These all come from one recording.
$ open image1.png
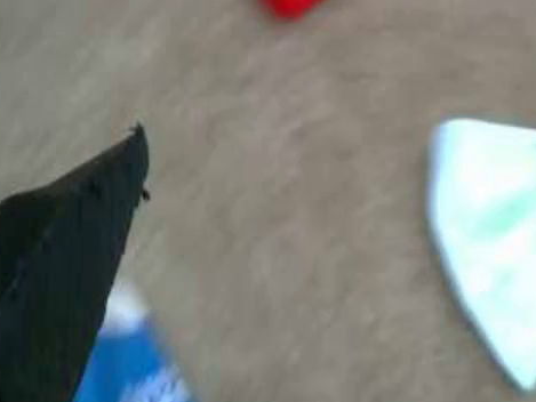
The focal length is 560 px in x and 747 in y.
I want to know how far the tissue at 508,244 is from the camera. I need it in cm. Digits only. 34.3
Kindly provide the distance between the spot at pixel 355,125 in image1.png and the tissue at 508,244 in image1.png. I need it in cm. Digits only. 12.0
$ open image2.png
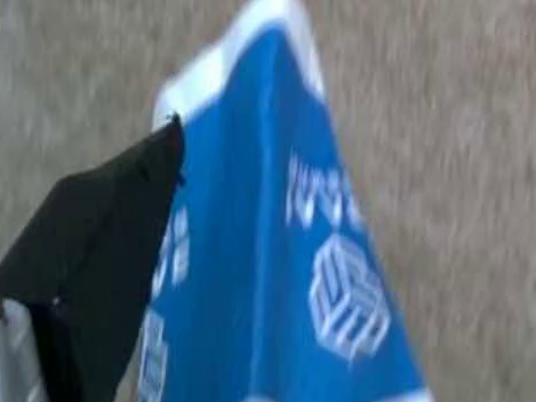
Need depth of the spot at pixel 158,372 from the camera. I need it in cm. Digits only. 16.9
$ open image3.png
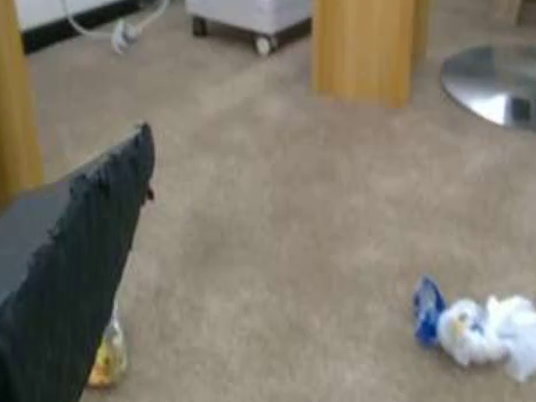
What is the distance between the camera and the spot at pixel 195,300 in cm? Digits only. 81.9
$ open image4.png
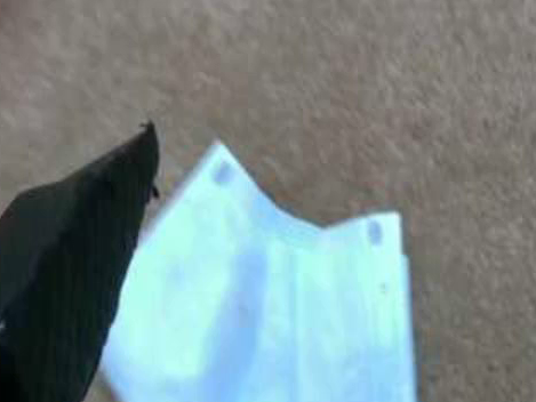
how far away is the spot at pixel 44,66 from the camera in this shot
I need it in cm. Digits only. 33.8
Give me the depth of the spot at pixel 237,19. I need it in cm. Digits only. 32.5
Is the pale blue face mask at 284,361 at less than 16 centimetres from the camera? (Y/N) N
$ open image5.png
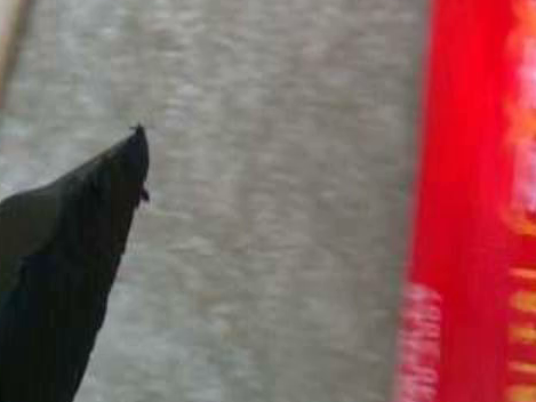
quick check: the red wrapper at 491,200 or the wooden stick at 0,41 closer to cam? red wrapper
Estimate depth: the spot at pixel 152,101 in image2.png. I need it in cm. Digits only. 22.3
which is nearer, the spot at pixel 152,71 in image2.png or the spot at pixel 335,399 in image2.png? spot at pixel 335,399 in image2.png
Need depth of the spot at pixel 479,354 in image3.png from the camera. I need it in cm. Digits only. 67.7
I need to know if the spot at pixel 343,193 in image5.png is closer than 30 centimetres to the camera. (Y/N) Y
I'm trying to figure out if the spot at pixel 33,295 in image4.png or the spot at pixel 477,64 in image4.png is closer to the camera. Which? spot at pixel 33,295 in image4.png
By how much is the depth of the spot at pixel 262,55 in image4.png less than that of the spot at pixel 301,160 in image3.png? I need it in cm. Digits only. 81.9
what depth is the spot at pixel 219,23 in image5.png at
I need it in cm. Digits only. 19.5
